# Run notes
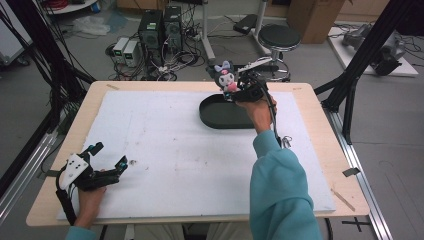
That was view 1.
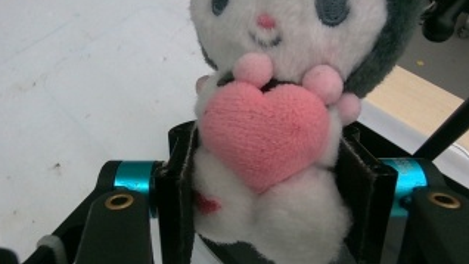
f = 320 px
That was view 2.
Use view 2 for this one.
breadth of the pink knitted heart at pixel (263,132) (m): 0.028
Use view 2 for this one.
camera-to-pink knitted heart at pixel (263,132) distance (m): 0.072
